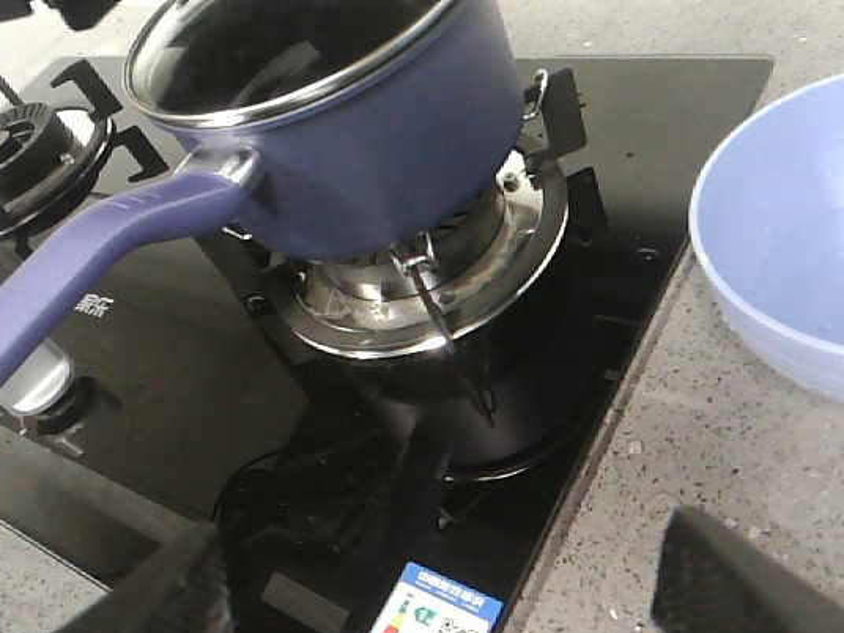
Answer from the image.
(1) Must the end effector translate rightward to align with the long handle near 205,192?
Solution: no
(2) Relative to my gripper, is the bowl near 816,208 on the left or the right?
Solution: right
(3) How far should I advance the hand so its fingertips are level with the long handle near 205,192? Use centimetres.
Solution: 19.9 centimetres
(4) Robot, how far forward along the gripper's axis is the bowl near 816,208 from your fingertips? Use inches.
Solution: 9.5 inches
